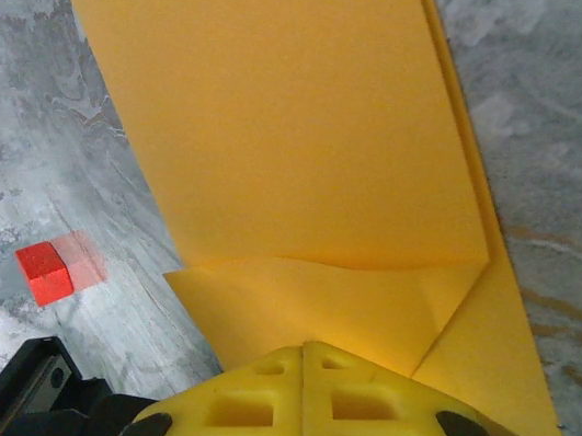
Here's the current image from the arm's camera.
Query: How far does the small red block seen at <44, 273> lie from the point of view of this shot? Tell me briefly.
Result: Looks like 36.9 centimeters.
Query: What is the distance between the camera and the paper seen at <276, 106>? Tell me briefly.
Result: Maybe 7.5 centimeters.
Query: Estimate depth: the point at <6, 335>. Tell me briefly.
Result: 63.2 centimeters from the camera.
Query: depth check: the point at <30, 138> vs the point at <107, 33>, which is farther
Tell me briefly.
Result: The point at <30, 138>, by depth.
